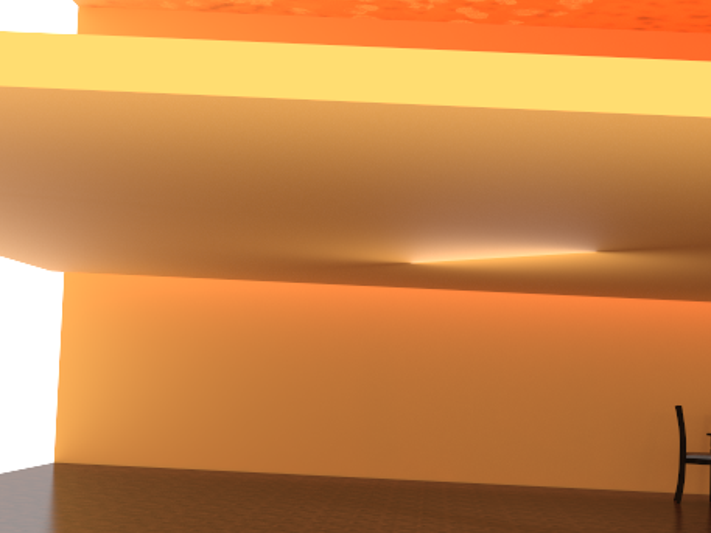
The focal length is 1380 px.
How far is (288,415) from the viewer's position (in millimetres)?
12521

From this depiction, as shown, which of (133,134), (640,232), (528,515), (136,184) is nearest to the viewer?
(133,134)

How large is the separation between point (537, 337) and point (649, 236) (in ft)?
17.1

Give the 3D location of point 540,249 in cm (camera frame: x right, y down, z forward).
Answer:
(111, -10, 825)

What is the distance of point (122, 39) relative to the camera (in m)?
4.26

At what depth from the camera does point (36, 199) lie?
709 cm

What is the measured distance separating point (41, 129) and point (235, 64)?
1088mm

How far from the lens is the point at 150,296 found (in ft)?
41.6

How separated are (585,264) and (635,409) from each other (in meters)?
3.65

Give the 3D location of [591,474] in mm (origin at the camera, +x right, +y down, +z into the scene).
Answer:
(2139, 1883, 12323)

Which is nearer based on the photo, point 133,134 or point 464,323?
point 133,134

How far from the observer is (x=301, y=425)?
12509mm

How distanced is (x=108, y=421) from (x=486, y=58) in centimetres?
906

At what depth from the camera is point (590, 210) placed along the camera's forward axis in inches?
251

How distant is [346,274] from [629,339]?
9.87 feet

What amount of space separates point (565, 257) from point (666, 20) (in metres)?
4.44

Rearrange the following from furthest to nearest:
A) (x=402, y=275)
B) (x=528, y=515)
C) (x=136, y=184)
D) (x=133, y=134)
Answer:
(x=402, y=275) > (x=528, y=515) > (x=136, y=184) > (x=133, y=134)

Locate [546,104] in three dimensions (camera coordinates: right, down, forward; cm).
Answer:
(58, -49, 417)

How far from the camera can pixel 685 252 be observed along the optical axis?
7999mm

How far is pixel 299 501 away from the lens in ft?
32.0

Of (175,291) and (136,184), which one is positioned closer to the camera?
(136,184)

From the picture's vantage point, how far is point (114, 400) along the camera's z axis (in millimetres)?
12619

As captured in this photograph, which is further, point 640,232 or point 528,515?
point 528,515
